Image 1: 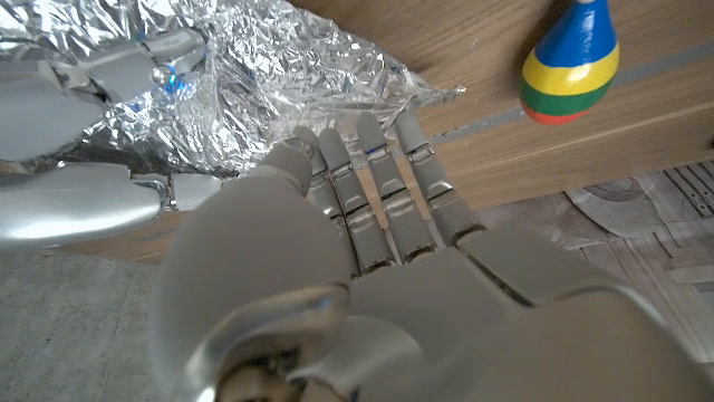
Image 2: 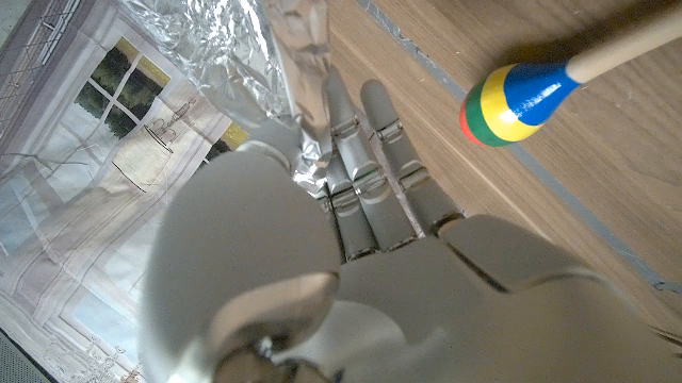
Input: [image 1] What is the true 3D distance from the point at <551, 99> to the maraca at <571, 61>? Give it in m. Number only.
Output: 0.023
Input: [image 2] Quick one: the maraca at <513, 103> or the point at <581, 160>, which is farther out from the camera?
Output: point at <581, 160>
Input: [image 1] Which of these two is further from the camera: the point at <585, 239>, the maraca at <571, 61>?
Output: point at <585, 239>
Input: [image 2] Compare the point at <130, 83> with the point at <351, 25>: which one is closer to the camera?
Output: point at <351, 25>
